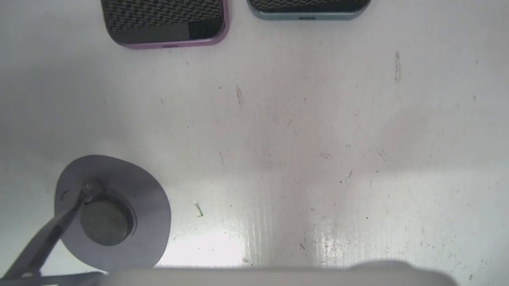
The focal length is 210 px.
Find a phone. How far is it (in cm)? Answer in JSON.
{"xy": [163, 0], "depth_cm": 12.3}
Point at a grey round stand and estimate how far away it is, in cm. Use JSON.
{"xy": [116, 237], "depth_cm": 15.0}
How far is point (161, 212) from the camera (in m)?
0.154
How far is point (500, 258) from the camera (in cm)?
15.6
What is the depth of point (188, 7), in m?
0.124
